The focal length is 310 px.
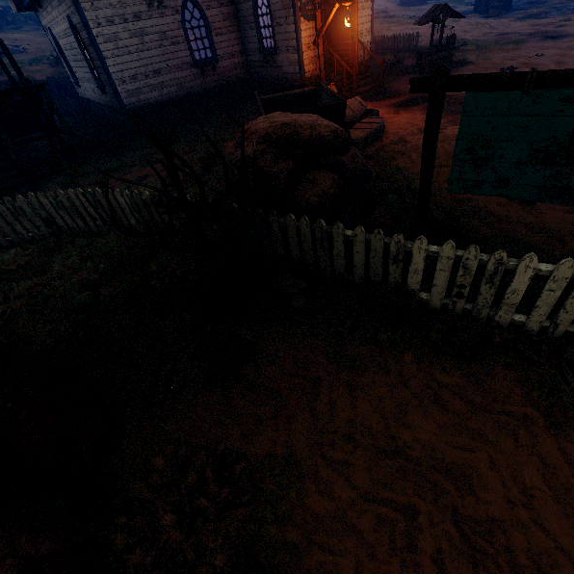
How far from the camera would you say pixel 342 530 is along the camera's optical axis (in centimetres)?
240

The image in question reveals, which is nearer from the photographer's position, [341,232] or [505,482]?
[505,482]

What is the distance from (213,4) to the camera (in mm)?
12768

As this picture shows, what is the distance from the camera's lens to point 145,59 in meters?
12.3

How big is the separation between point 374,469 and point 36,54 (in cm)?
3881

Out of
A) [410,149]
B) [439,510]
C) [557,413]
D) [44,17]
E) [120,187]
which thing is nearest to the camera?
[439,510]

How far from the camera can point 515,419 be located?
2.78 metres

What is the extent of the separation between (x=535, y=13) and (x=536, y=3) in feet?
23.6

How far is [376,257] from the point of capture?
382 centimetres

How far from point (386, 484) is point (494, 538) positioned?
792mm

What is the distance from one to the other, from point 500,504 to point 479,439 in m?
0.50

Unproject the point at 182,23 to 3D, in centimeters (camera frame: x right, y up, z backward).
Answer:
(-407, 1034, -1241)

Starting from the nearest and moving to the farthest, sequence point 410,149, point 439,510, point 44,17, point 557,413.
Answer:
point 439,510, point 557,413, point 410,149, point 44,17

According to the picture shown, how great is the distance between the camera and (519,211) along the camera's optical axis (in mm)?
5063

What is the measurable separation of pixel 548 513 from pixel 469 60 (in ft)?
63.9

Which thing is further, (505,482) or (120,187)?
(120,187)

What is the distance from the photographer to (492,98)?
317cm

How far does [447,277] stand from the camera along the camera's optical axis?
3467 millimetres

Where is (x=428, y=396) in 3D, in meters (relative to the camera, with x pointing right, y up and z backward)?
(1.44, -1.11, -3.06)

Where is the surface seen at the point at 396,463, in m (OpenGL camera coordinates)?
(0.97, -1.56, -2.66)

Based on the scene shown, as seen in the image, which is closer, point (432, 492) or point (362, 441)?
point (432, 492)

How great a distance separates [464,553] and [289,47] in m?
14.9

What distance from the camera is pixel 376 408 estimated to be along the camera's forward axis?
3.05 m
